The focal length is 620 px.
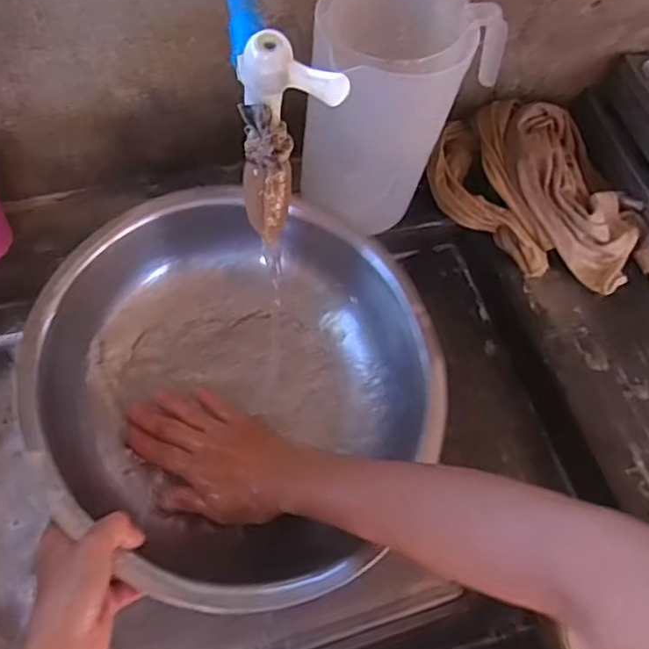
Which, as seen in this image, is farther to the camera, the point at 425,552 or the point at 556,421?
the point at 556,421

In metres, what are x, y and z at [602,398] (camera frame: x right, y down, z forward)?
(0.291, 0.072, 0.690)

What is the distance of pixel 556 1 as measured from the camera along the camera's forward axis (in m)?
0.674

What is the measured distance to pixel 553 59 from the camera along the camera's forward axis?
75.8 centimetres

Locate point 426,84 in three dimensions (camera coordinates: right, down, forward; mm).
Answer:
(97, -229, 567)

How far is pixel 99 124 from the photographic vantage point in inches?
25.14

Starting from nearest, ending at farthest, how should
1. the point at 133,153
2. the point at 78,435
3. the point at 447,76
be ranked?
the point at 78,435 → the point at 447,76 → the point at 133,153

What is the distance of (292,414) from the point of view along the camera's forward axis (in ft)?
1.932

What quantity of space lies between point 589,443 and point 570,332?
12.2 centimetres

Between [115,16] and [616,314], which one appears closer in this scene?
[115,16]

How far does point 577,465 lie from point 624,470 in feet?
0.147

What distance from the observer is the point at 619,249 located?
738mm

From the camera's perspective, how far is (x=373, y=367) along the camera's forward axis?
23.05 inches

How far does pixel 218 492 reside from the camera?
506mm

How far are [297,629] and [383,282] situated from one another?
33.2 cm

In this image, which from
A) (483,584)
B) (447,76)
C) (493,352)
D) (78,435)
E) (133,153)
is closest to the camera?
(483,584)

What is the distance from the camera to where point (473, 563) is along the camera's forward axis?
0.406 m

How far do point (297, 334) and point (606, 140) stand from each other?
1.641ft

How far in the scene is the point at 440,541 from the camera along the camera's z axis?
41.9 centimetres

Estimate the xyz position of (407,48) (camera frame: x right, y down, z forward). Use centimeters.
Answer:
(8.8, -29.3, 62.5)

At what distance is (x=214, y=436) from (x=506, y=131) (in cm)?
50.1

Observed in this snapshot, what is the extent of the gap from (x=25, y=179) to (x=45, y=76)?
0.497 feet

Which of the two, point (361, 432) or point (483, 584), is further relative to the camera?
point (361, 432)
